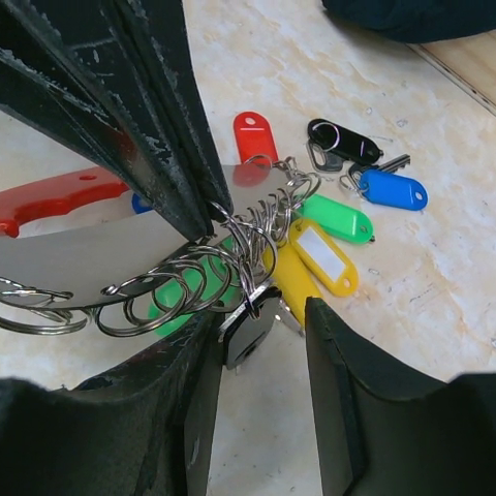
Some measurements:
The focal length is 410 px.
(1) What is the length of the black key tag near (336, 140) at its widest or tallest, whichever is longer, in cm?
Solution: 5.0 cm
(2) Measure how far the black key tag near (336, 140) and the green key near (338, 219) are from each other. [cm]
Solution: 5.5 cm
